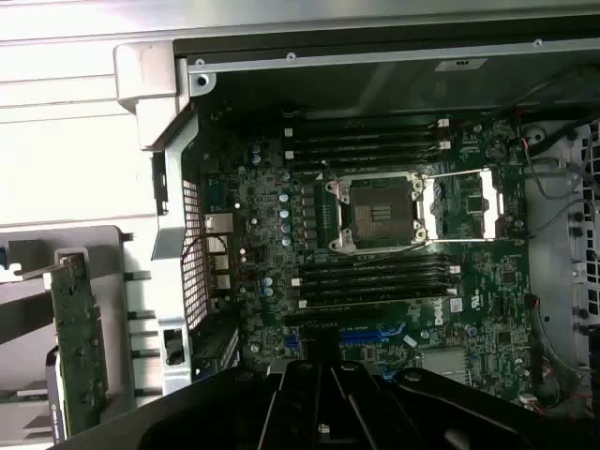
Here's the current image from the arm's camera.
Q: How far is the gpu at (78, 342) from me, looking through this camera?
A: Estimated at 30.9cm.
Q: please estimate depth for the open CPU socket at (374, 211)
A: Its depth is about 35.1cm.
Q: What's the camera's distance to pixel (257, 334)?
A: I'd say 35.5cm.
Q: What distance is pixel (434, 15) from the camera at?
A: 35.9cm from the camera.
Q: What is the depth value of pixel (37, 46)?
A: Somewhere near 36.3cm.
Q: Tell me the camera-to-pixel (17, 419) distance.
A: That's 36.5cm.
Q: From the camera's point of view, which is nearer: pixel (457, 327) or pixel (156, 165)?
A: Pixel (156, 165) is in front.
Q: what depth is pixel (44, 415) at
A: I'd estimate 36.3cm.
